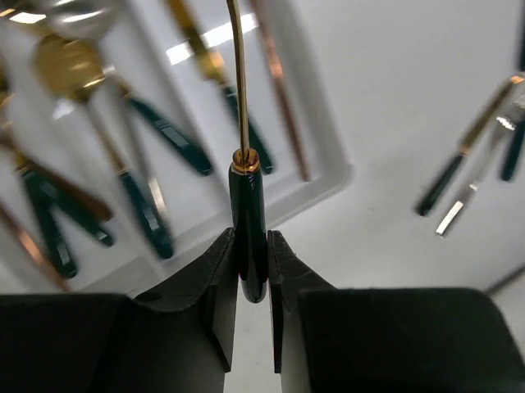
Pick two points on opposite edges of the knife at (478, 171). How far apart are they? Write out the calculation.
Actual span ≈ 15.9 cm
Opposite edges: (444, 236), (508, 118)
Span in pixels = sqrt((508 - 444)^2 + (236 - 118)^2) = 134 px
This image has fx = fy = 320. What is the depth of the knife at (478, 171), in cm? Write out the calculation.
Depth = focal length * actual span / span in pixels = 320 * 15.9 / 134 = 38.0 cm
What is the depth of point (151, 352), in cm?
4.6
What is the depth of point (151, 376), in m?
0.047
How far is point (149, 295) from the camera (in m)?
0.075
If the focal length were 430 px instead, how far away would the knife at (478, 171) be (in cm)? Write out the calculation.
Depth = focal length * actual span / span in pixels = 430 * 15.9 / 134 = 51.0 cm
